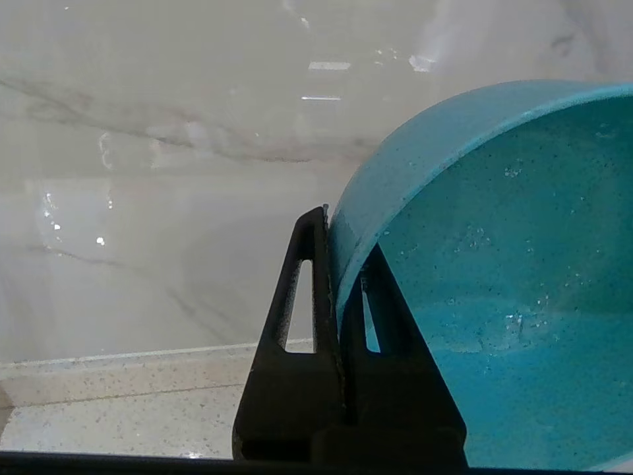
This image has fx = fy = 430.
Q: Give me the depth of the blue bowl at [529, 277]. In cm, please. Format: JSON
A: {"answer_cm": 16.0}
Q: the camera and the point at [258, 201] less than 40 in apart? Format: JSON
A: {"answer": true}
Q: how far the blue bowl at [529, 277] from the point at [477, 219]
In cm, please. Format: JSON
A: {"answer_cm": 3.0}
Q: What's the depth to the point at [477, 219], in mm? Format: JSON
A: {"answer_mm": 154}
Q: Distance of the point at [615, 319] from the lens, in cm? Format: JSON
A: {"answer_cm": 14.9}
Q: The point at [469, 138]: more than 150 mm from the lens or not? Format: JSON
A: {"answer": false}
